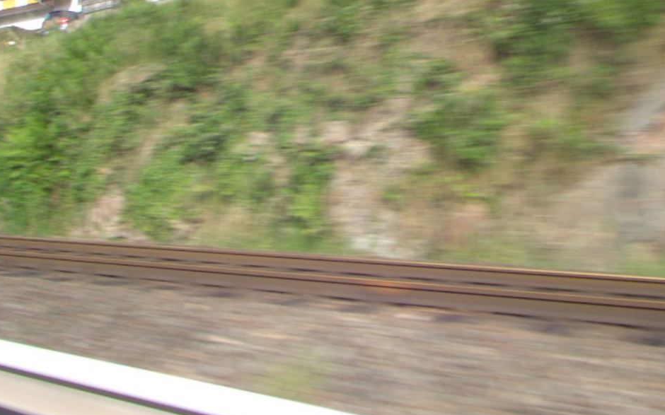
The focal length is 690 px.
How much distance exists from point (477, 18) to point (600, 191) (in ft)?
10.5

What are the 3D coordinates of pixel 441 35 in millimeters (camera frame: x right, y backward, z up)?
(1610, -10280, 2466)

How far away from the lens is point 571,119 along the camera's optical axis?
8.71 m

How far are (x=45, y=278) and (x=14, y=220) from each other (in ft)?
26.9

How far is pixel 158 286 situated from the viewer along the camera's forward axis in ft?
19.8

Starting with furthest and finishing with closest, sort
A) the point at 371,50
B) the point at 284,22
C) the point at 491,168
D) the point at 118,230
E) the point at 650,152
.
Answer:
the point at 118,230 > the point at 284,22 > the point at 371,50 > the point at 491,168 > the point at 650,152

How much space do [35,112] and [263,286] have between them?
1038 cm

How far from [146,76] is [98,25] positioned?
304cm

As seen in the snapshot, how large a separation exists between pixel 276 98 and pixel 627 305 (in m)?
6.84

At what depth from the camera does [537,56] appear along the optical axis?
370 inches

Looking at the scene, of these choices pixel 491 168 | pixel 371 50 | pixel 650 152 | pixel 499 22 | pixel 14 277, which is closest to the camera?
pixel 14 277

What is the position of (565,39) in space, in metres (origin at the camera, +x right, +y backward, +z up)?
(3.04, -9.05, 2.11)

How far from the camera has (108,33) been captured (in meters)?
14.2

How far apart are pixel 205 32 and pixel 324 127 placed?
3773mm

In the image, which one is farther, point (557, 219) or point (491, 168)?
point (491, 168)

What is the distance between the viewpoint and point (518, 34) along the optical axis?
972cm

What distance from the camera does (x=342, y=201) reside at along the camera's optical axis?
400 inches

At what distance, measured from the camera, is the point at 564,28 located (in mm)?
9107

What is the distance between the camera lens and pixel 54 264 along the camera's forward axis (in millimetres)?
7204

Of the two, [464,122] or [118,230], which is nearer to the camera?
[464,122]

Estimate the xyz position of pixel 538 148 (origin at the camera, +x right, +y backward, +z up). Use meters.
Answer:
(2.61, -8.86, 0.72)

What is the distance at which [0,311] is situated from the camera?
18.2 feet

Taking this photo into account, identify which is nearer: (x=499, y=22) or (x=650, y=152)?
(x=650, y=152)
